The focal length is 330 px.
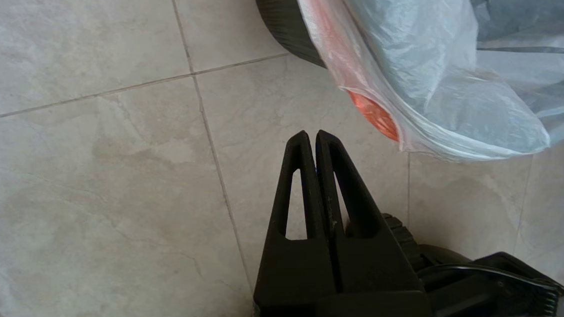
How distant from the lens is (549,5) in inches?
9.59

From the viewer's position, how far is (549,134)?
194mm

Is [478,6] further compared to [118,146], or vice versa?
[118,146]

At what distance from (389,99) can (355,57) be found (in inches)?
1.02

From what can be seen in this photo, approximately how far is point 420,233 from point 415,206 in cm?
6.5

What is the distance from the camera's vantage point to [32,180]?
14.20 inches

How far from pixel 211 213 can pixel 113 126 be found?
167 mm

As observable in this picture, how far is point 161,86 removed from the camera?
1.217ft

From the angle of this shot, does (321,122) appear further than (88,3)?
Yes

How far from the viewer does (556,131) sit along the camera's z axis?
0.640ft

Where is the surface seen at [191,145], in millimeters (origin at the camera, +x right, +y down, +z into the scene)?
(-114, -16, 406)

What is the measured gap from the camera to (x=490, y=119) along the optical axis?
6.93 inches

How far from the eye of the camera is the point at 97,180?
0.383 m

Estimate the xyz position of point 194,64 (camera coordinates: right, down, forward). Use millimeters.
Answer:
(-102, -108, 374)

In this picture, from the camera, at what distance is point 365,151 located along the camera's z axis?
50.6 cm

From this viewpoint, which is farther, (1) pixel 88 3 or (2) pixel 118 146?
(2) pixel 118 146

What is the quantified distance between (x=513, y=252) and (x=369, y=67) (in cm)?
83.1
